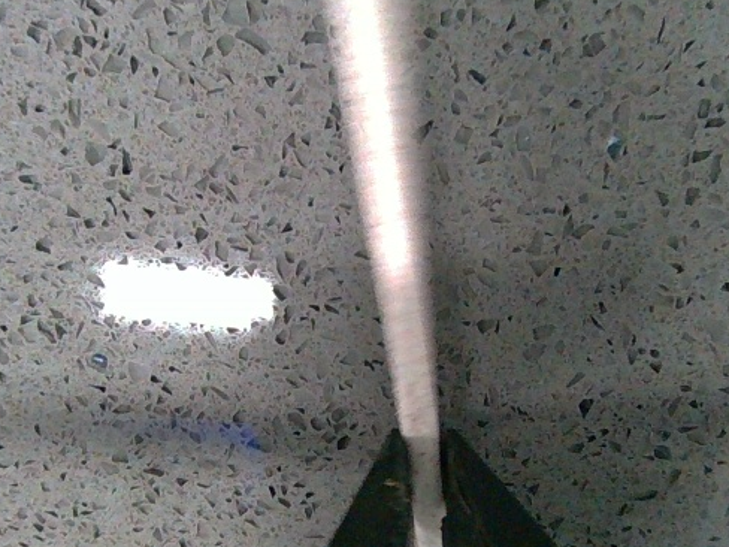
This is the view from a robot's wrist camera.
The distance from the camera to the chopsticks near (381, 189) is 3.7 in.
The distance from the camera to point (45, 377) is 4.0 in.
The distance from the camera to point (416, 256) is 3.8 in.
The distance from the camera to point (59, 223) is 3.8 in.
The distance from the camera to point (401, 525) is 2.9 in.
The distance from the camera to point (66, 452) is 4.1 in.
